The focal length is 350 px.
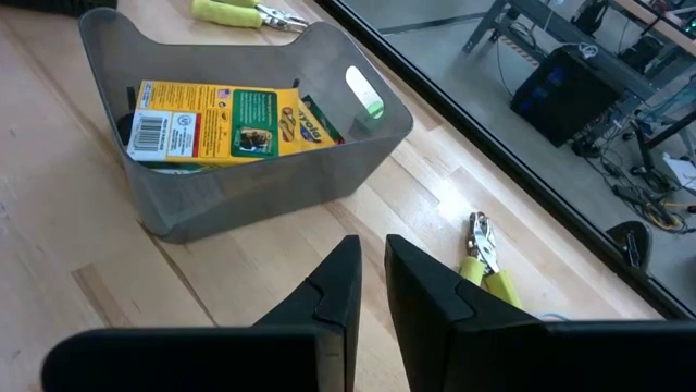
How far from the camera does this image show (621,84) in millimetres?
2131

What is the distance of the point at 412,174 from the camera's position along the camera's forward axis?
36.0 cm

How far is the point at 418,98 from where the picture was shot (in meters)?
0.45

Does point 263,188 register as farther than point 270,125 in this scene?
No

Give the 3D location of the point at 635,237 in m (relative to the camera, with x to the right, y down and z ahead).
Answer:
(0.326, 0.050, 0.395)

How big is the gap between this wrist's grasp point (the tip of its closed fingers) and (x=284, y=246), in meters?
0.16

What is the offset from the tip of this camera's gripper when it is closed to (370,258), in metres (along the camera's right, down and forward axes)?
(0.008, 0.033, 0.171)

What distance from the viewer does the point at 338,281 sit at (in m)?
0.07

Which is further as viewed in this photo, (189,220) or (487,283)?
(487,283)

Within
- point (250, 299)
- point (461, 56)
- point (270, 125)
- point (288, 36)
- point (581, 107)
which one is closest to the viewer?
point (250, 299)

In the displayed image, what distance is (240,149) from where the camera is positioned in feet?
0.81

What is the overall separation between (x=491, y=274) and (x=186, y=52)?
0.30 meters

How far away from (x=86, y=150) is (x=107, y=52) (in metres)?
0.07

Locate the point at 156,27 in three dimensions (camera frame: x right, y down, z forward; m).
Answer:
(-0.187, -0.163, 0.346)

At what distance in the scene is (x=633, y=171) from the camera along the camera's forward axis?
258.4 cm

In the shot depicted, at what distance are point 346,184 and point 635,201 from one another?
9.175 ft

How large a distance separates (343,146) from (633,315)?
36.3cm

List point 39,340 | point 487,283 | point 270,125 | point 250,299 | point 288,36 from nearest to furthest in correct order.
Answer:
point 39,340 → point 250,299 → point 270,125 → point 487,283 → point 288,36

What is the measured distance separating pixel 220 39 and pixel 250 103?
0.15 meters

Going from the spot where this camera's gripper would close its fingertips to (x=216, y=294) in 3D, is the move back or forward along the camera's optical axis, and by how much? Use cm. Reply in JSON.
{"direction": "forward", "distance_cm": 11.2}

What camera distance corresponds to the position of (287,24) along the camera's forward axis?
42.4 cm

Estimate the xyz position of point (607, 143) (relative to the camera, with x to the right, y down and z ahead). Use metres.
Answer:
(1.865, -0.360, 2.508)

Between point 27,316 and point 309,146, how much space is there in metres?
0.19

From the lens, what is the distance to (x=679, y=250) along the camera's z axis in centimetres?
216.8

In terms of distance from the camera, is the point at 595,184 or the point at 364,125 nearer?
the point at 364,125

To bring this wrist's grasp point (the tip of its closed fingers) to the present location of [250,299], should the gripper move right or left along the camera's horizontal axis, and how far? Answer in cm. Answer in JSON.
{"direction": "left", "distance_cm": 7.2}

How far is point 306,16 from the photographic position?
1.543 ft
